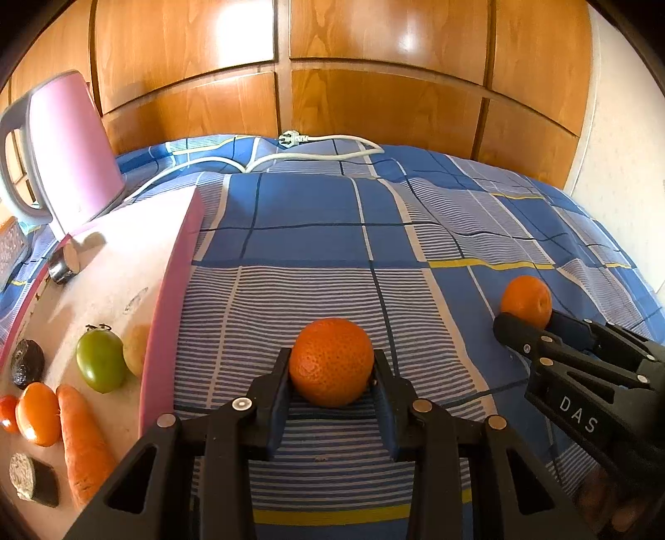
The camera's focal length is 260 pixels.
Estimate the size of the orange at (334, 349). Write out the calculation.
Real size ≈ 3.8 cm
Endpoints: (317, 404), (345, 319)
Size in the image = √((345 - 317)² + (404 - 319)²) = 89 px
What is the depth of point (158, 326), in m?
0.100
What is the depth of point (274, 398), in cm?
8.0
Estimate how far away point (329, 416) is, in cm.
10.4
